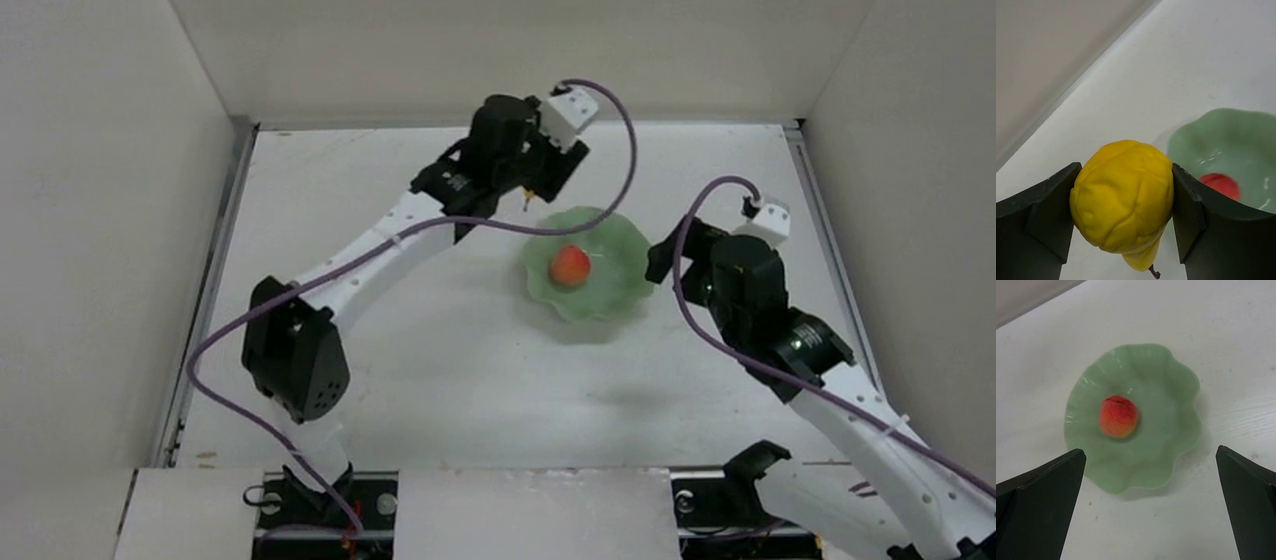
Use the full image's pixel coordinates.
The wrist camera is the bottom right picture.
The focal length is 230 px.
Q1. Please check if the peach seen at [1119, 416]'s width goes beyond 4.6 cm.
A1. yes

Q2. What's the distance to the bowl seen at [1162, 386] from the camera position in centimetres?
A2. 38.0

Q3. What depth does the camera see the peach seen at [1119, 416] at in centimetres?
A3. 35.0

